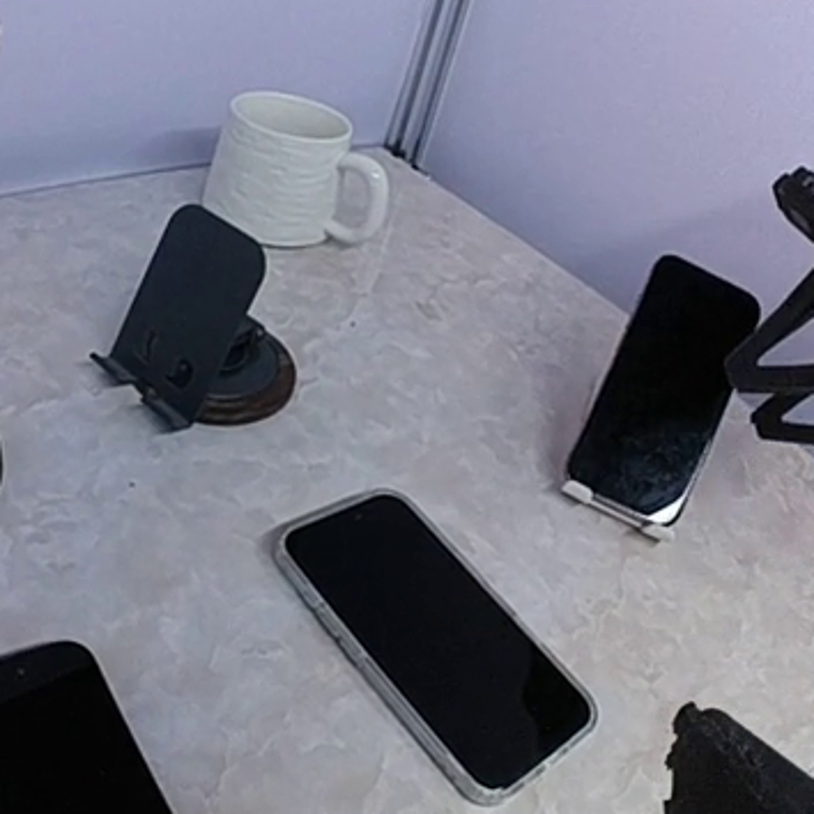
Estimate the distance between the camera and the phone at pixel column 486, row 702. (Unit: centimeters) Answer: 30.4
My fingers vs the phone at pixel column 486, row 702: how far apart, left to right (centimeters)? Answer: 6.8 to the right
